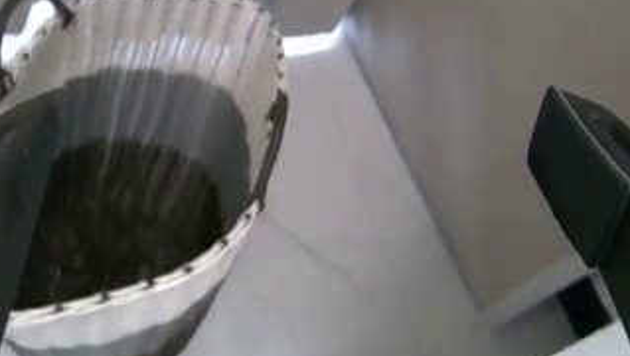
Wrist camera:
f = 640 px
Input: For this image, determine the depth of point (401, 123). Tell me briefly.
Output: Maybe 146 centimeters.
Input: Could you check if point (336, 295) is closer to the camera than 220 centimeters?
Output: yep
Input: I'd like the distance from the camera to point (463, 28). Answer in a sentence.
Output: That's 130 centimeters.
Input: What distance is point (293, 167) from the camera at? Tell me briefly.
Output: About 131 centimeters from the camera.
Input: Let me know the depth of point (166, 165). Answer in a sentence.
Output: It's roughly 105 centimeters from the lens.
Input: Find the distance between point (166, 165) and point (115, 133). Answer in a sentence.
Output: They're about 11 centimeters apart.
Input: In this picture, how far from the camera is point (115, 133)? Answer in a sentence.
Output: It's about 99 centimeters away.
